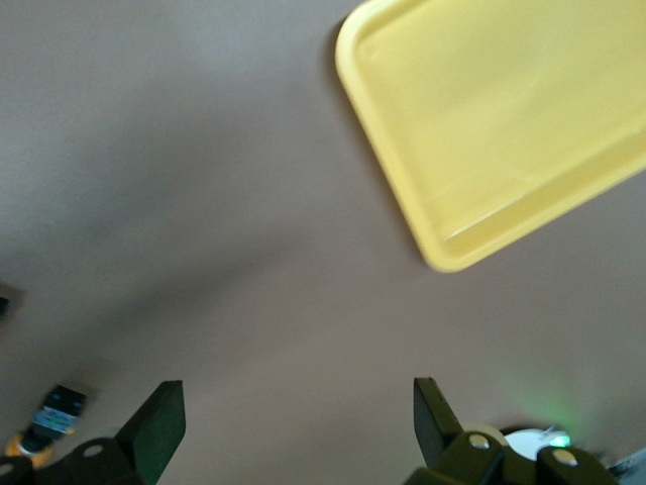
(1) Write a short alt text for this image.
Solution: A yellow tray on a plain grey surface, seen from above with dark gripper fingers at the bottom edge.
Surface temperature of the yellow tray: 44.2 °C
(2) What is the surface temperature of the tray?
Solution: The tray's surface temperature is 44.2 °C.
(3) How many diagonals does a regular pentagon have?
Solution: Five diagonals
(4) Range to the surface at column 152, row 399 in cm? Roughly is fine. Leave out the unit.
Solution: 13
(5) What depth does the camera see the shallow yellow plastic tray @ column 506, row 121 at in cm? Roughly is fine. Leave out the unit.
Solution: 37
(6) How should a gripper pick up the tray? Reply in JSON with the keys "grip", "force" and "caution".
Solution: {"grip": "pinch the raised rim", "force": "gentle", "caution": "keep it level so it does not tip or bend"}
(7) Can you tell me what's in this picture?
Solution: A yellow plastic tray with rounded corners sits partly in view on a grey surface, with two dark gripper fingers at the bottom, a small dark object with an orange part at the lower left, and a white object with a green glow at the lower right.
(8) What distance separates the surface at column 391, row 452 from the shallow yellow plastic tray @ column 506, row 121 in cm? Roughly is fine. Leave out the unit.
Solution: 46
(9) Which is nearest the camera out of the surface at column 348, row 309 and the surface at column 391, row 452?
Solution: surface at column 348, row 309
